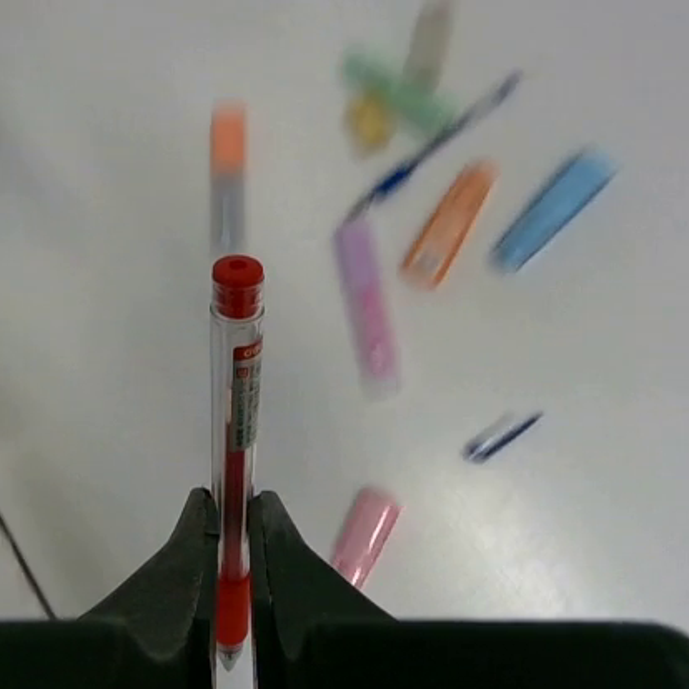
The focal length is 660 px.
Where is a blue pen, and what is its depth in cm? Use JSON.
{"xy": [505, 90], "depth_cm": 42.6}
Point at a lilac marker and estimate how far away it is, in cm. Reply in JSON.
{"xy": [360, 273], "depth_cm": 42.6}
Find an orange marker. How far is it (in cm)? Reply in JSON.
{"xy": [430, 257], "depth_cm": 41.8}
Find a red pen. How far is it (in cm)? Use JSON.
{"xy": [238, 273], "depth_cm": 10.2}
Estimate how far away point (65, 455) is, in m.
0.476
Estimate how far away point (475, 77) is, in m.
0.431
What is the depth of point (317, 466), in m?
0.437
